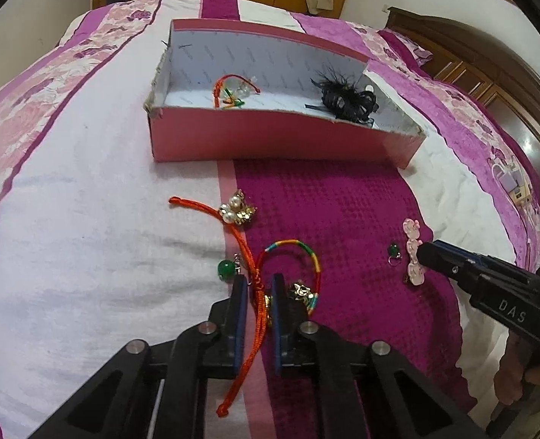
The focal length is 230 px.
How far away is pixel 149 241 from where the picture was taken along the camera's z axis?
0.117m

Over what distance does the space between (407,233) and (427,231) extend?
0.105ft

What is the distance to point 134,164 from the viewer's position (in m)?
0.147

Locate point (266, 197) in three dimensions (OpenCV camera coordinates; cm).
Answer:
(-0.2, -1.5, 15.7)

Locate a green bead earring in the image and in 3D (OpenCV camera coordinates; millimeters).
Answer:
(226, 269), at (-23, 26, 119)

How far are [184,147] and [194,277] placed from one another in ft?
0.299

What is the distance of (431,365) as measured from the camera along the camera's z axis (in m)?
0.110

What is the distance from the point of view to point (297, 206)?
158mm

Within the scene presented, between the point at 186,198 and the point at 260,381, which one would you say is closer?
the point at 260,381

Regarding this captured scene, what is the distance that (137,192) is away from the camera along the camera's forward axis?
0.134 m

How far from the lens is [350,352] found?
2.63 inches

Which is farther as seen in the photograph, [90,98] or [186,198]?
[90,98]

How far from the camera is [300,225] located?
5.84 inches

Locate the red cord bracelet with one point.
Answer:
[261,328]

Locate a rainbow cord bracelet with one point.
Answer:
(296, 250)

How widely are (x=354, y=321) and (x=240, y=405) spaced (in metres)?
0.077

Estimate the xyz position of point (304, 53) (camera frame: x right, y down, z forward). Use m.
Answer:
(0.048, -0.217, 0.246)

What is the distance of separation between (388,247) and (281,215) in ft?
0.277

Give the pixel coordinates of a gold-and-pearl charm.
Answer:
(237, 212)

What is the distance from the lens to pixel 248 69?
25.4 centimetres

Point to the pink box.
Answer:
(281, 140)

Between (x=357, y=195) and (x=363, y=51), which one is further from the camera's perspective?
(x=363, y=51)

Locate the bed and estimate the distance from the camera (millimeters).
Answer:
[72, 219], 108 millimeters
